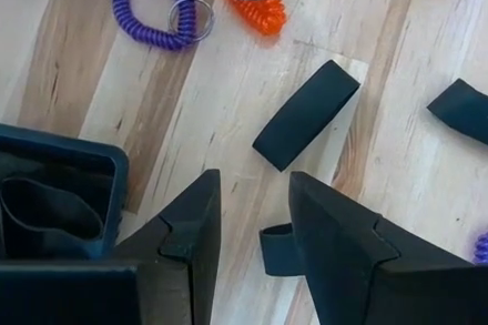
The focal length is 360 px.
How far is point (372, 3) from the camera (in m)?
0.19
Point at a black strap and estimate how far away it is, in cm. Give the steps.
Location: (280, 254)
Edge pixels: (275, 227), (285, 276)
Apparent size = sqrt((285 - 275)^2 + (276 - 227)^2) = 50 px
Real size ≈ 2.2 cm
Distance = focal length * real size / apparent size = 360 * 2.2 / 50 = 15.8 cm
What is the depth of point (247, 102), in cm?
18.6
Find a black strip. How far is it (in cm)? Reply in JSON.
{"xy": [481, 118], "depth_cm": 16.2}
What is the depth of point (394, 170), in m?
0.18
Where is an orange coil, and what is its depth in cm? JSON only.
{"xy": [263, 13], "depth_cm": 17.8}
